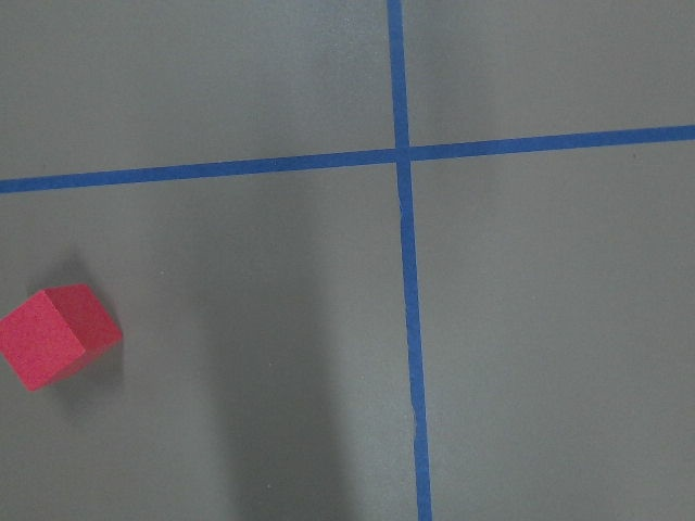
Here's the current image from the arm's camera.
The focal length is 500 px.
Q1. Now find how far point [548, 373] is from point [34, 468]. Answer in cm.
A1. 39.4 centimetres

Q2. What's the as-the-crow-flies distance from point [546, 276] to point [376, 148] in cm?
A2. 15.2 centimetres

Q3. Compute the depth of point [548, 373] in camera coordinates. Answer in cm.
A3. 35.8 centimetres

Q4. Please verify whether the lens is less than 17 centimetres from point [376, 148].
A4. No

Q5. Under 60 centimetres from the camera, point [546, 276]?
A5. Yes

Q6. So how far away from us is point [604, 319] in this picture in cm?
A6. 35.5 centimetres

